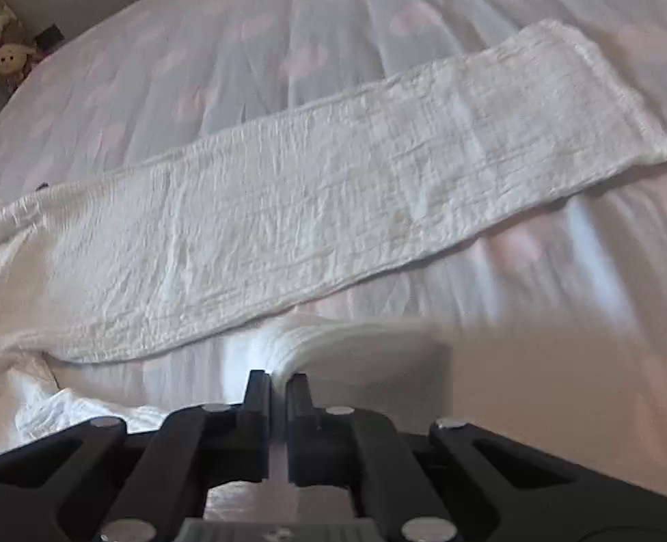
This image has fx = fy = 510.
Query: Tell me how far into the scene the spot at <586, 123> sits, measured from the camera. (in meters) Just the number.
Result: 0.388
Query: depth from camera for the spot at <623, 122>
(in meters) Just the number.
Result: 0.374
Query: Is the spot at <97, 342> further back in the scene than the spot at <563, 165>?
Result: yes
